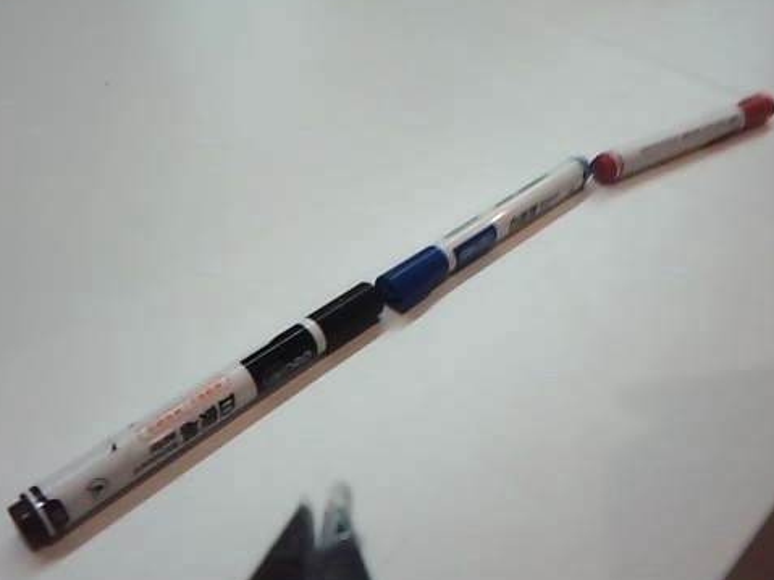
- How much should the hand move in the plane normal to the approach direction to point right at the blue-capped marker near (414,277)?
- Move 1.7 centimeters right and 7.7 centimeters down.
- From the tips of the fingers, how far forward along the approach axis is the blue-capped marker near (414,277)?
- 18.8 centimeters.
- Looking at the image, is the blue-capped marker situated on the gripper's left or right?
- From what I can see, right.
